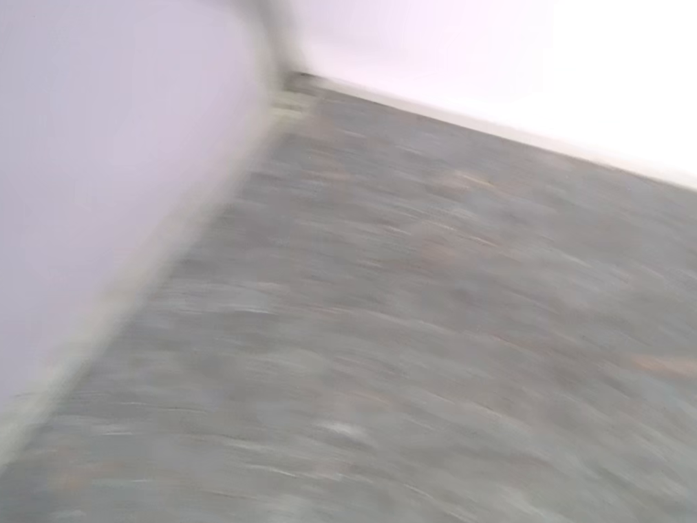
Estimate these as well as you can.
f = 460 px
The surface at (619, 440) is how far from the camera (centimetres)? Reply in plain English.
The camera is separated from the surface at (619, 440) by 28 cm.

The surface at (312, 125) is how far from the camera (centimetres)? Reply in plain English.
The camera is separated from the surface at (312, 125) by 54 cm.

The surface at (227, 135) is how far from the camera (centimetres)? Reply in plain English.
The camera is separated from the surface at (227, 135) by 55 cm.

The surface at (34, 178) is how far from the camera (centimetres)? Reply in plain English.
The camera is separated from the surface at (34, 178) by 43 cm.

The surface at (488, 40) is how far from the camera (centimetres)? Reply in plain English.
The camera is separated from the surface at (488, 40) by 45 cm.

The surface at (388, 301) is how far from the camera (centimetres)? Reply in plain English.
The camera is separated from the surface at (388, 301) by 39 cm.

